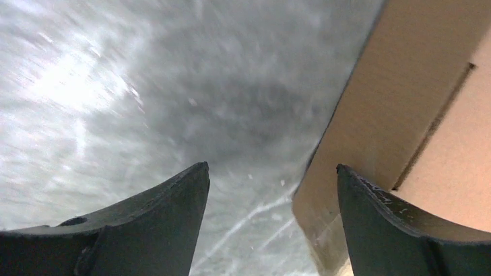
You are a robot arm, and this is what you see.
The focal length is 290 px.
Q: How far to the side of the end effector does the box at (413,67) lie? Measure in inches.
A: Right: 2.6 in
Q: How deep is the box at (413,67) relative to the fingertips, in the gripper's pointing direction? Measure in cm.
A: 3.0 cm
